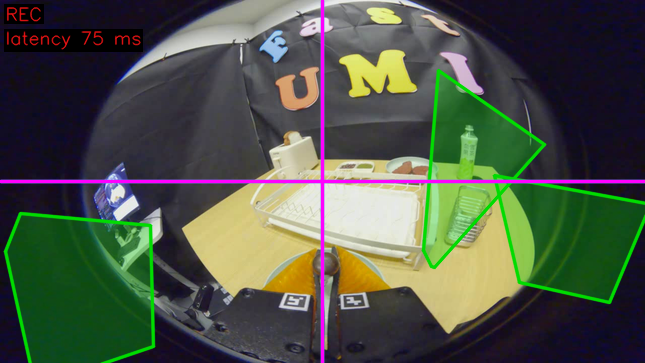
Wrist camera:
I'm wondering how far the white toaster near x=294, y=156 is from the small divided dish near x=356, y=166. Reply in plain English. Between the small divided dish near x=356, y=166 and the white toaster near x=294, y=156, the distance is 27.4 cm.
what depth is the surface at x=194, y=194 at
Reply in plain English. The distance between the lens and the surface at x=194, y=194 is 71.3 cm.
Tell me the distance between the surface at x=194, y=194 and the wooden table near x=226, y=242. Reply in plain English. The real-world distance between the surface at x=194, y=194 and the wooden table near x=226, y=242 is approximately 59.8 cm.
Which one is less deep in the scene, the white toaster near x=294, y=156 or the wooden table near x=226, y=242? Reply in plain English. Comparing the white toaster near x=294, y=156 and the wooden table near x=226, y=242, the smaller distance from the camera belongs to the wooden table.
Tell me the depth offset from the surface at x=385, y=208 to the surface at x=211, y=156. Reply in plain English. From the viewpoint, the surface at x=211, y=156 is farther than the surface at x=385, y=208 by approximately 38.3 cm.
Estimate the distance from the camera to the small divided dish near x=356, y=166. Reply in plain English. The camera is separated from the small divided dish near x=356, y=166 by 70.4 cm.
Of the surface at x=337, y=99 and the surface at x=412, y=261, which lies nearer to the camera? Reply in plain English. Of the surface at x=337, y=99 and the surface at x=412, y=261, the one in front from the camera's view is the surface at x=412, y=261.
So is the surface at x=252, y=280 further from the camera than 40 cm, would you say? no
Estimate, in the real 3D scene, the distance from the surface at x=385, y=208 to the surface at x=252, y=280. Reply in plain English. Taking depth into account, the surface at x=385, y=208 and the surface at x=252, y=280 are 37.5 cm apart.
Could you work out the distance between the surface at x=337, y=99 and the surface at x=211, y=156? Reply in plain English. The surface at x=211, y=156 lies at a distance from the surface at x=337, y=99 of about 82.6 cm.
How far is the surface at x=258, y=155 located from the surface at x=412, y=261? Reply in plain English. As the crow flies, the surface at x=258, y=155 to the surface at x=412, y=261 is 115.1 cm.
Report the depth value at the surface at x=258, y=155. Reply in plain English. Looking through the camera, the surface at x=258, y=155 is about 108.8 cm away.
